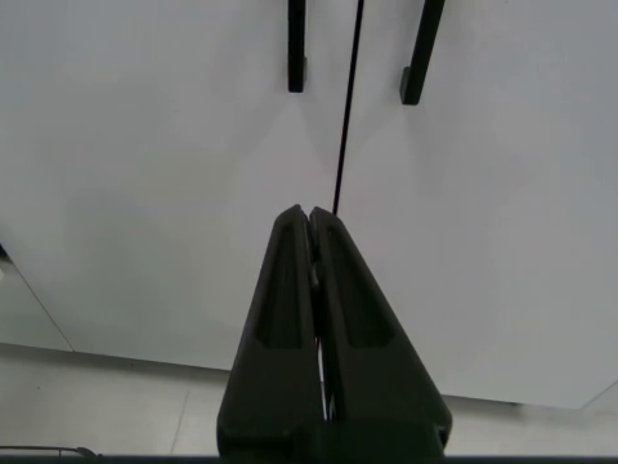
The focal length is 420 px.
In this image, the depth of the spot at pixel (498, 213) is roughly 0.364 meters.
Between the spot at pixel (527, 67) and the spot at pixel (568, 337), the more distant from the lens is the spot at pixel (568, 337).
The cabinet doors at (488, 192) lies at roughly 0.348 meters from the camera.
